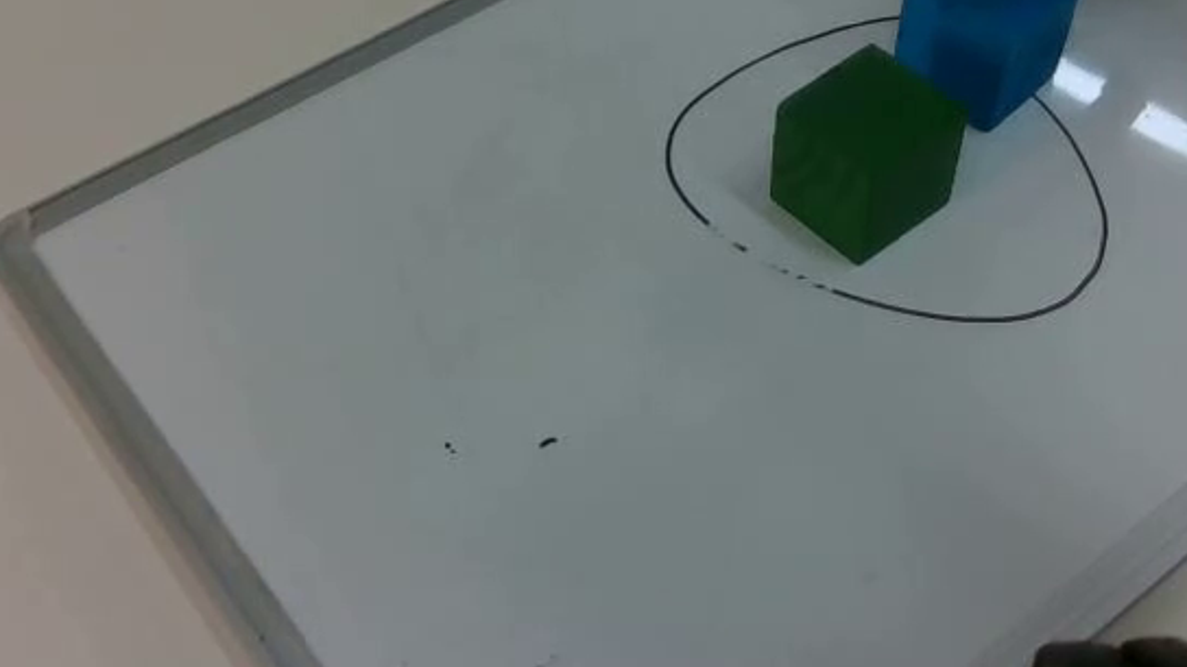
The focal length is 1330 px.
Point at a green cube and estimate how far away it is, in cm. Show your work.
Location: (867, 155)
Edges: (806, 225), (921, 80)
Span in the image = √((921 - 806)² + (225 - 80)²) = 185 px
Physical span ≈ 6.6 cm
Distance from the camera = focal length · physical span / span in the image = 1330 · 6.6 / 185 = 47.4 cm
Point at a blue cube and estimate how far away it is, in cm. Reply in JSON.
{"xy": [989, 20], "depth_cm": 50.5}
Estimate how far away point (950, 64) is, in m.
0.523
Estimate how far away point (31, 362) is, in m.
0.503
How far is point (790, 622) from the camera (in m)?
0.419
